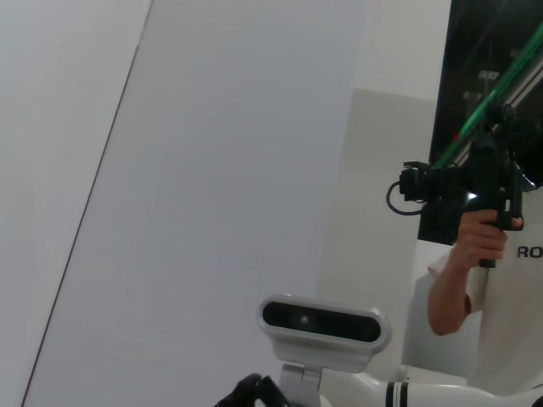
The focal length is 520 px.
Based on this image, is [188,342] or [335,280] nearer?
[188,342]

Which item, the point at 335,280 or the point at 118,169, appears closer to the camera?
the point at 118,169

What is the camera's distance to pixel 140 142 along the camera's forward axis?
0.845 metres

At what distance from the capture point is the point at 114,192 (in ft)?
2.690

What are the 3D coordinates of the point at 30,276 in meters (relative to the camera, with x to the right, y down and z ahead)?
(-0.311, 0.094, 0.691)

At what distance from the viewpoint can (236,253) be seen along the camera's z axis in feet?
2.662

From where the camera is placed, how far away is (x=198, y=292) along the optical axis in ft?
2.597

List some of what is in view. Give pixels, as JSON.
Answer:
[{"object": "person", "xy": [476, 255]}]

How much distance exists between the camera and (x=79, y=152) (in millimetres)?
752

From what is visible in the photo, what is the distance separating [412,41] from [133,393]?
1.608 m

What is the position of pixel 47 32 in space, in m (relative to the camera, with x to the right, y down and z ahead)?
(-0.258, -0.205, 0.617)

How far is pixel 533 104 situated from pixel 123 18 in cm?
275.0

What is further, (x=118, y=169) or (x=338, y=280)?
(x=338, y=280)

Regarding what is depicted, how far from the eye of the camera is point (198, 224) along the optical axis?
0.819 metres

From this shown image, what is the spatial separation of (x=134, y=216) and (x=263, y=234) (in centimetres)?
20.5

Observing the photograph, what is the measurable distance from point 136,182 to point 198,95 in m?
0.183

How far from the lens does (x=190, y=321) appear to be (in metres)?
0.780

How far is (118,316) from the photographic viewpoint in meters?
0.774
